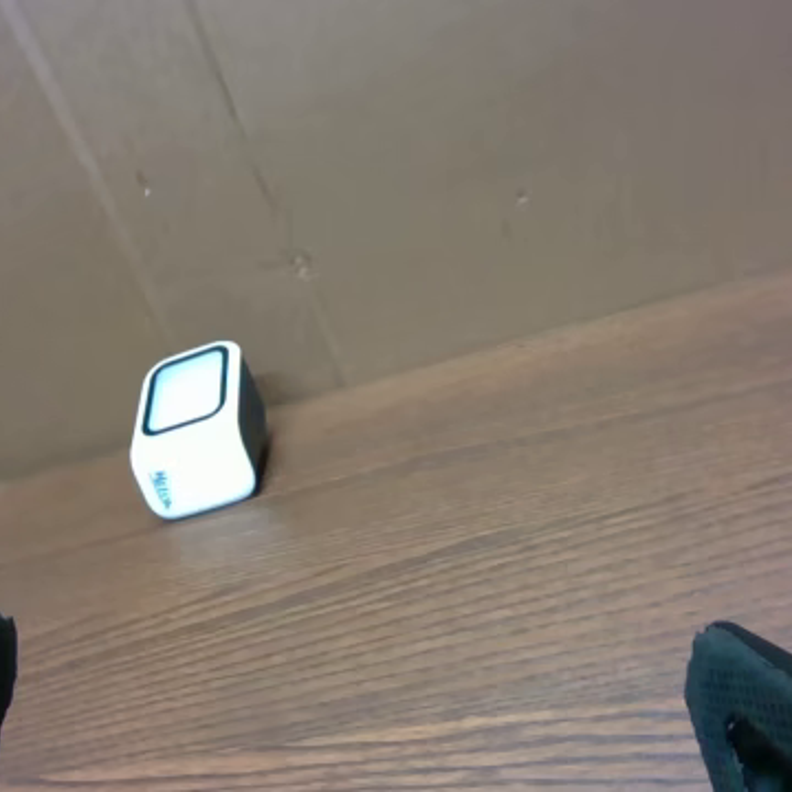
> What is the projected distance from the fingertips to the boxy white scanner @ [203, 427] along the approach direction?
39.5 centimetres
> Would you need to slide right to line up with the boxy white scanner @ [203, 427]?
no
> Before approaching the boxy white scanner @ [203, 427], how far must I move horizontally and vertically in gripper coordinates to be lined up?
11.1 centimetres to the left and 17.0 centimetres down
